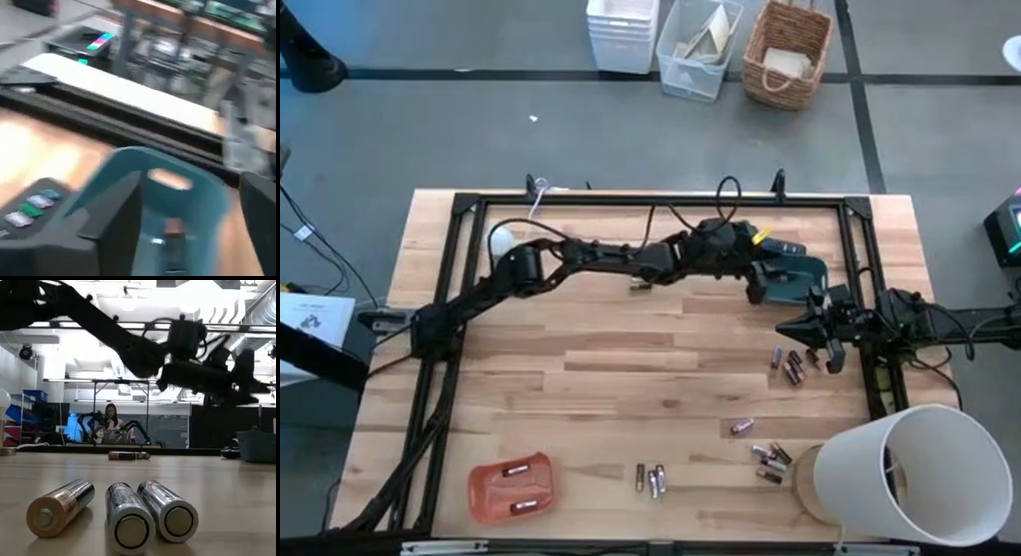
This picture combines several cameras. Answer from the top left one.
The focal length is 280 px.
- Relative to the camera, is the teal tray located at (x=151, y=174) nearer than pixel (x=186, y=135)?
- Yes
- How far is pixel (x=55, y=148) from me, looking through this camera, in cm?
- 30.8 cm
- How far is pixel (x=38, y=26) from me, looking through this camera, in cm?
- 316.7 cm
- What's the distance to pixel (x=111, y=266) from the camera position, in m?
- 0.068 m
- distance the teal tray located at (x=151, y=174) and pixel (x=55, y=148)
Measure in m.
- 0.120 m
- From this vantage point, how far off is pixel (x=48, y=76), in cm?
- 39.9 cm
